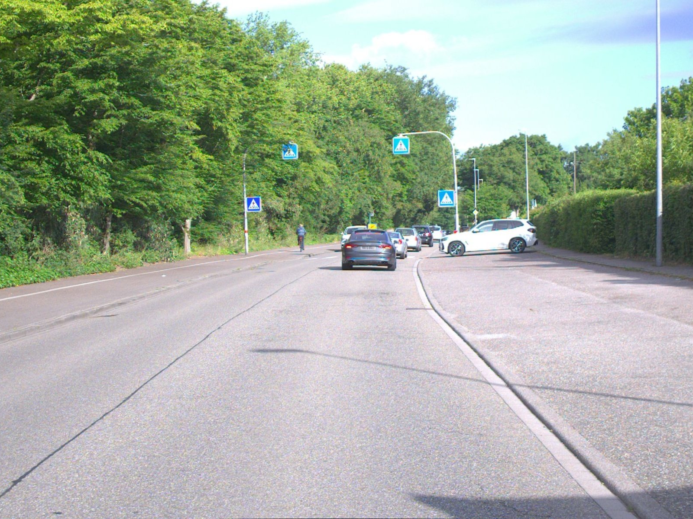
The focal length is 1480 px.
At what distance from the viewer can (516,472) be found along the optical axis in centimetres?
940

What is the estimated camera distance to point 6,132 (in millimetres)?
40288

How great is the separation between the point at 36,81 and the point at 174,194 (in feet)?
50.1

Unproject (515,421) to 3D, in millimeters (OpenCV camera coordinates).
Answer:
(1326, 1260, 11640)

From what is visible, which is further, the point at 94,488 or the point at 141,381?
the point at 141,381

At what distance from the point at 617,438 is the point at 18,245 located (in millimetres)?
34187

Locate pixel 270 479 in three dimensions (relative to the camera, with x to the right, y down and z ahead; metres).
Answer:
(-0.47, 1.35, 9.14)

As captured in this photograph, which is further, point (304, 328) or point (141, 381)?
point (304, 328)

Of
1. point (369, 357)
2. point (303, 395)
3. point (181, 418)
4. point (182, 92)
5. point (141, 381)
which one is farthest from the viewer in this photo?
point (182, 92)

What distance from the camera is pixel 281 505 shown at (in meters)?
8.25

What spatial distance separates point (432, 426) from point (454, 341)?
8338mm

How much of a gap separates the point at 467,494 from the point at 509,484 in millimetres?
432

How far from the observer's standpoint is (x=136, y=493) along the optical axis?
28.9 feet

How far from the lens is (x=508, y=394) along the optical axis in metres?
13.6

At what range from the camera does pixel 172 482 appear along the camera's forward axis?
9.09 meters

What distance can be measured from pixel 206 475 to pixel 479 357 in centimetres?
831

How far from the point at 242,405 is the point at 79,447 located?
2495mm

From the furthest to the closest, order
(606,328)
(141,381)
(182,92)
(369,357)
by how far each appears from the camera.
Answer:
(182,92), (606,328), (369,357), (141,381)

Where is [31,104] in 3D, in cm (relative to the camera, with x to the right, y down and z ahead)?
(-946, -462, 4452)

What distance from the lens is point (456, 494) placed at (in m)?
8.60

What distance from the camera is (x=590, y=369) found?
15112mm

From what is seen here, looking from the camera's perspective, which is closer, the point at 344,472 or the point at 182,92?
the point at 344,472

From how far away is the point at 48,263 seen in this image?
43.4 metres
